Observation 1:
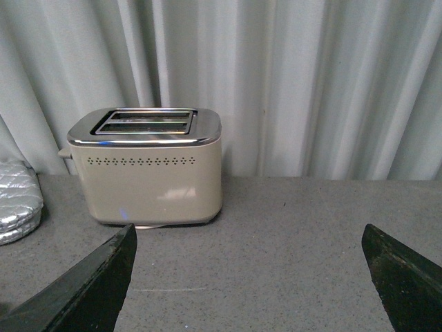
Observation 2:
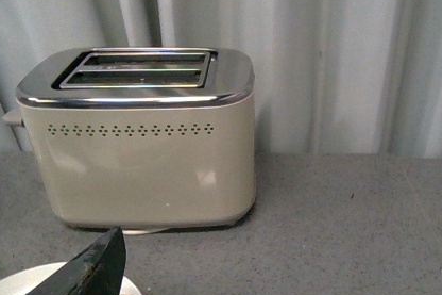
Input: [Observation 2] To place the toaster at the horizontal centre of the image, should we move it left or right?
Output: Right.
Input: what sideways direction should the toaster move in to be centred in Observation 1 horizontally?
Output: Right.
